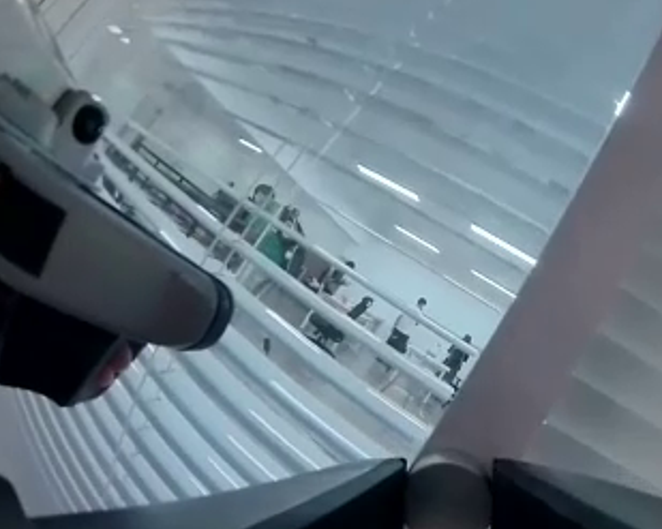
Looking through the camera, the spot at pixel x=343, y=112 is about 21.5 centimetres away.
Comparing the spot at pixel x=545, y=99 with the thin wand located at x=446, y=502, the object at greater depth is the spot at pixel x=545, y=99.
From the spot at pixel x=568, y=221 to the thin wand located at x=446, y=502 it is 11.6 centimetres.
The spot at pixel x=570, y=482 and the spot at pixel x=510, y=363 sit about 4.3 centimetres from each other.
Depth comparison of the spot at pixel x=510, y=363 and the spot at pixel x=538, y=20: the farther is the spot at pixel x=538, y=20.
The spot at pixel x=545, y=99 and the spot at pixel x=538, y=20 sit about 8.2 centimetres from each other.
